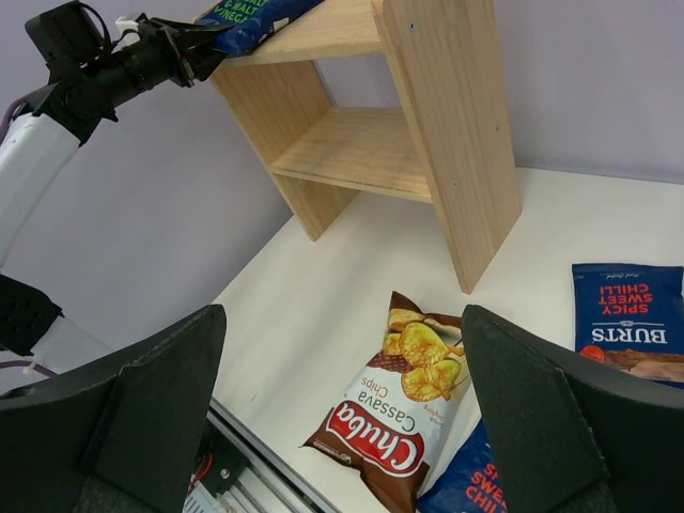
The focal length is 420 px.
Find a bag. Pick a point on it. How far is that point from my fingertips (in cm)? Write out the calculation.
Where the fingertips would meet: at (341, 315), depth ~ 14.9 cm
Bag: at (386, 428), depth ~ 52.6 cm
Forward = object depth - fingertip depth = 52.6 - 14.9 = 37.7 cm
Right of the fingertips ~ 5.2 cm
Down from the fingertips ~ 19.1 cm
Straight-line distance = sqrt(forward**2 + right**2 + down**2) = sqrt(37.7**2 + 5.2**2 + 19.1**2) = 42.6 cm
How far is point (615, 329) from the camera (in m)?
0.544
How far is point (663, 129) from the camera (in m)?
0.643
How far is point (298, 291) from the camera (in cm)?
85.9
